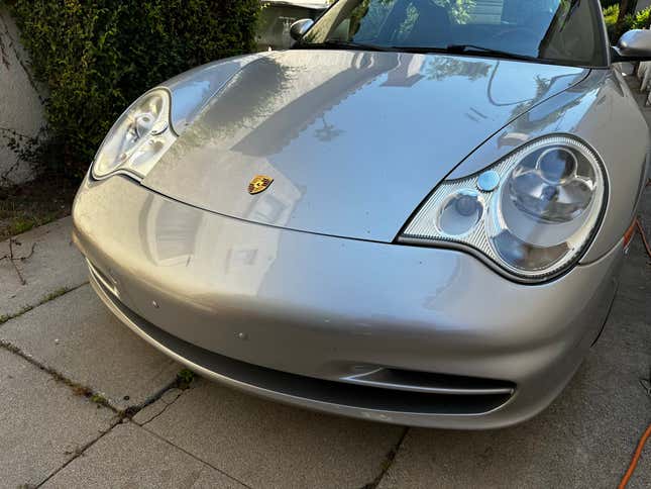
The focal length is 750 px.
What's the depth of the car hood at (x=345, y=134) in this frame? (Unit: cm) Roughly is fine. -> 188cm
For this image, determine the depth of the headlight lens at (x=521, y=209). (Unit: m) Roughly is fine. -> 1.64m
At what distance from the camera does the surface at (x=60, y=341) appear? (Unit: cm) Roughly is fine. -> 217cm
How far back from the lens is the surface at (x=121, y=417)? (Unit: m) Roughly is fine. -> 1.91m
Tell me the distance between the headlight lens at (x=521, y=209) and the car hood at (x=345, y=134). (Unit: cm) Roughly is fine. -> 48cm
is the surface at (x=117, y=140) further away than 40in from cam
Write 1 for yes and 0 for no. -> 1
